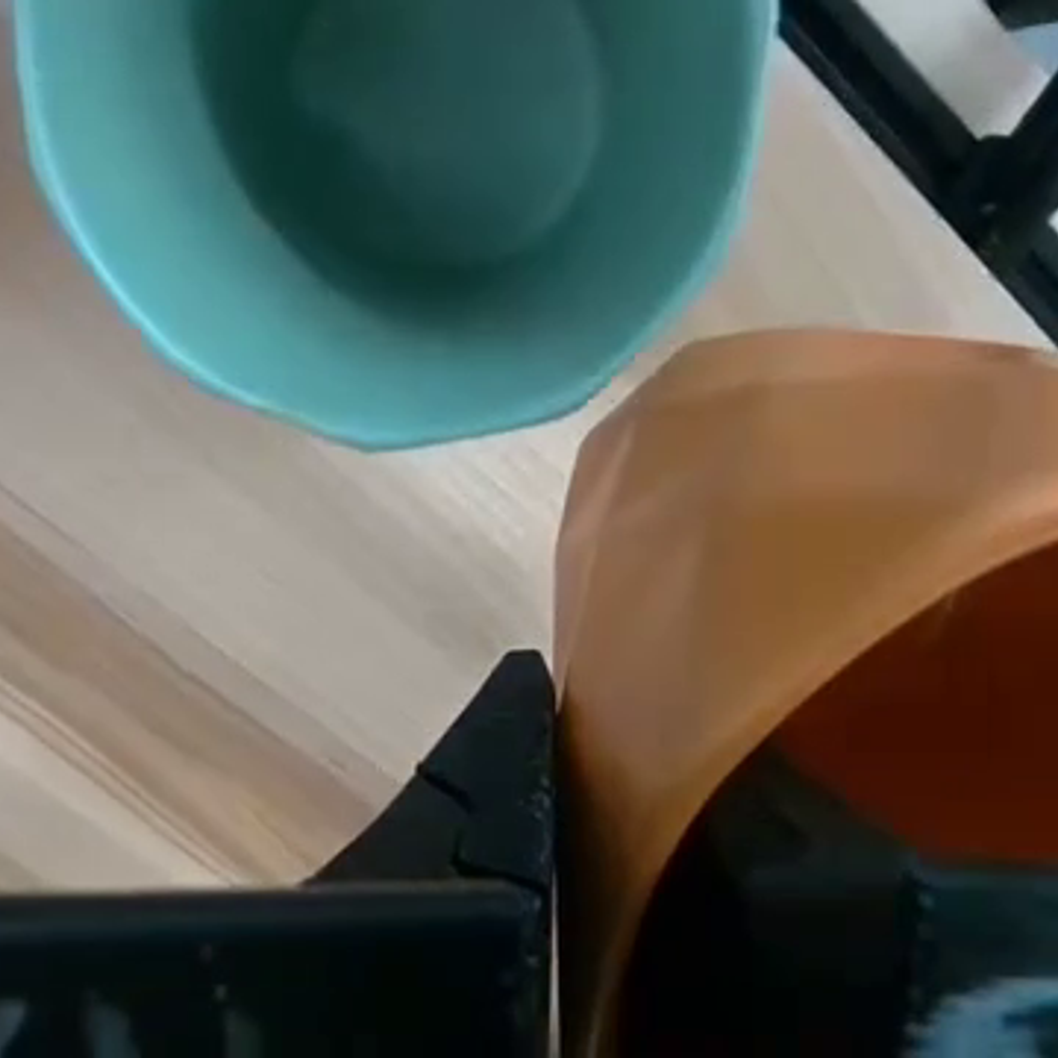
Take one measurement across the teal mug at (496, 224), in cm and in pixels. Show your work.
Real span: about 8.1 cm
Opposite edges: (66, 224), (733, 224)
Span in pixels = 733 - 66 = 667 px
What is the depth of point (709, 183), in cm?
11.9
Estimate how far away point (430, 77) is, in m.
0.192
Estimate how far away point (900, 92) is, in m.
0.220
